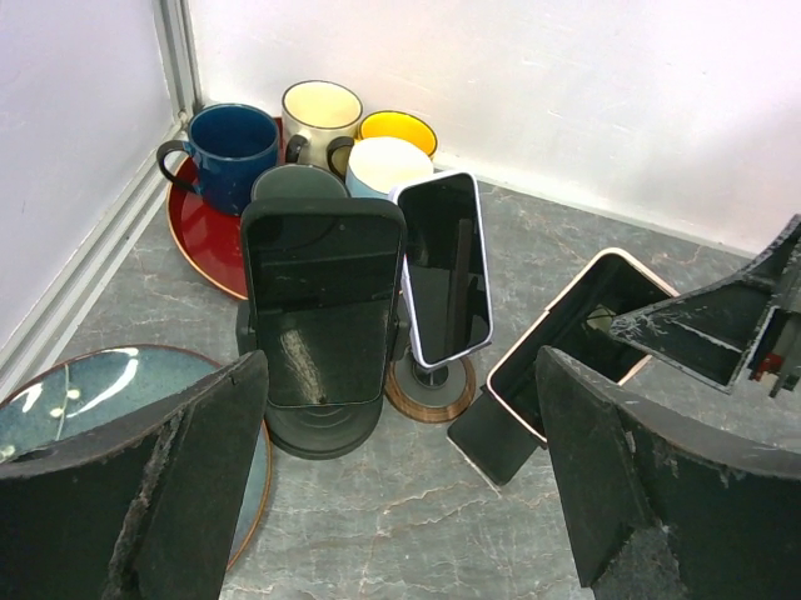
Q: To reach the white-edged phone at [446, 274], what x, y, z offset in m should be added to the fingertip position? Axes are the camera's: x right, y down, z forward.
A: 0.032, -0.040, 0.236
